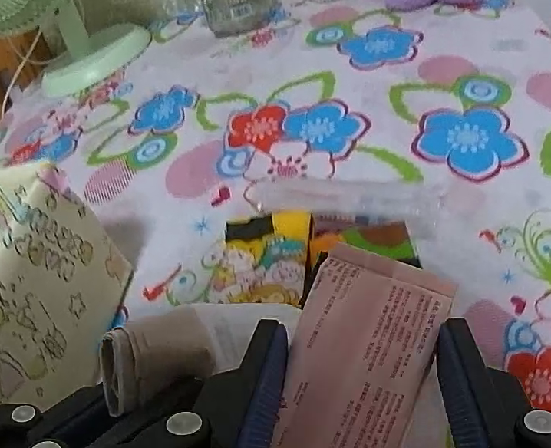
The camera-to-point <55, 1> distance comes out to 472mm.
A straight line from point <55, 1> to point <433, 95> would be 439mm long.
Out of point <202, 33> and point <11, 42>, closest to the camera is point <202, 33>.
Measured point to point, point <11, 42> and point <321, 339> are 788mm apart.
